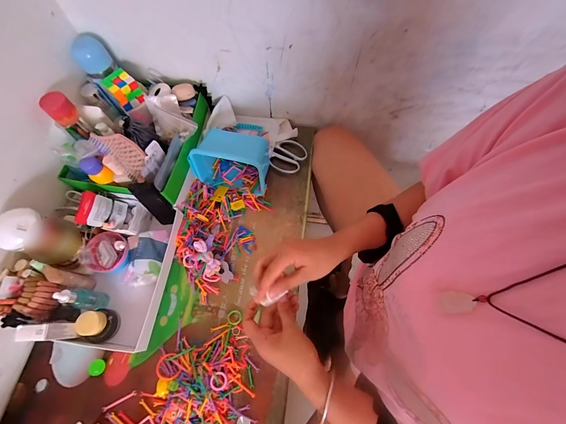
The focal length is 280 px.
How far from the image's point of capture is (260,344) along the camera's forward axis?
36.8 cm

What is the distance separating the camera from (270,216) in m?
0.66

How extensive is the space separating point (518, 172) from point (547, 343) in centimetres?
12.0

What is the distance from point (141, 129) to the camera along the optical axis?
57.4cm

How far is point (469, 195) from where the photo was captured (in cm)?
24.4

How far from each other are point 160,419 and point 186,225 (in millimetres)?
375

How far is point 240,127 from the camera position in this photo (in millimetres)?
725

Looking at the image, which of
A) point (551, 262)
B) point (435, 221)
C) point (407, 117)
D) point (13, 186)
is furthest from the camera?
point (407, 117)

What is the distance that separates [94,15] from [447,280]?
734mm

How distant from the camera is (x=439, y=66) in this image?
54.8cm

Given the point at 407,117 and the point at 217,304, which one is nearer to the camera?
the point at 217,304

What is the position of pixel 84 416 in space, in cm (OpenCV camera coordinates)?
(-37.1, 38.2, 51.4)

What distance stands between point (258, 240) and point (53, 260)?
0.40 m

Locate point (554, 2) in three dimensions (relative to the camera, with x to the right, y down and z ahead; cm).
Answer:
(42.5, -32.7, 43.1)

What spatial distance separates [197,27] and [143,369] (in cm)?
67.5

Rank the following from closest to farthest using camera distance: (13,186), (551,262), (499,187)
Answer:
(551,262) → (499,187) → (13,186)

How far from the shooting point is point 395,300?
0.935 feet

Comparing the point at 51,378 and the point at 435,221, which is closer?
the point at 435,221

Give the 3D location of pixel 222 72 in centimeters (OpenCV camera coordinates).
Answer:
(-13.7, -31.7, 62.7)

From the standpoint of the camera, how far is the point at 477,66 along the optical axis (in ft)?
1.76

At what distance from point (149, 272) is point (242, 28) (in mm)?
511

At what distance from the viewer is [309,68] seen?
590 mm

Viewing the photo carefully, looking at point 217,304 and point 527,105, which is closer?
point 527,105
